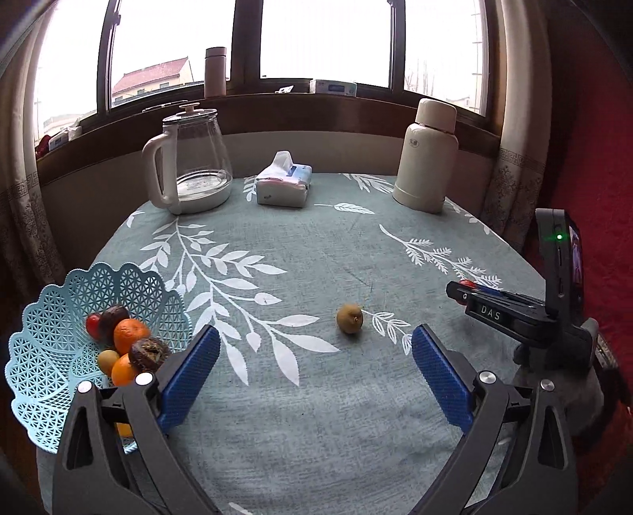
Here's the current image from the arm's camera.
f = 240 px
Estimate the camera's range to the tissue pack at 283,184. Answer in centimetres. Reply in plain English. The tissue pack at 283,184 has a depth from the camera of 42 centimetres.
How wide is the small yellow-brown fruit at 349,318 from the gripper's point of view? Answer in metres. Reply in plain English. To grasp the small yellow-brown fruit at 349,318, the gripper must open about 0.03 metres.
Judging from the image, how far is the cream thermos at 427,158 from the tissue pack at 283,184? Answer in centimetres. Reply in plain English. The cream thermos at 427,158 and the tissue pack at 283,184 sit about 29 centimetres from each other.
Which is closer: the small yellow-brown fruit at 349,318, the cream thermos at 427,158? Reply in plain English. Measured from the camera, the closer of the small yellow-brown fruit at 349,318 and the cream thermos at 427,158 is the small yellow-brown fruit.
